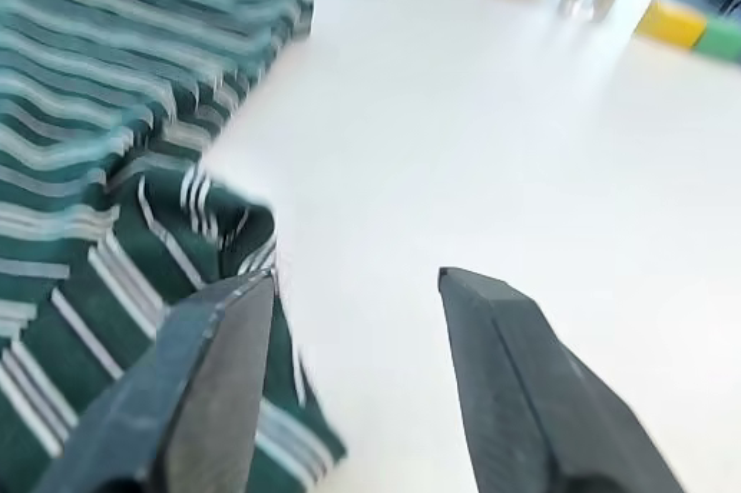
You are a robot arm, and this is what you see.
Give me the longest visible dimension of the yellow block. I need it in millimetres. Return JSON.
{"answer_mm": 66}
Which of these two is further from the camera: the yellow block, the striped cloth? Return JSON.
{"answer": "yellow block"}
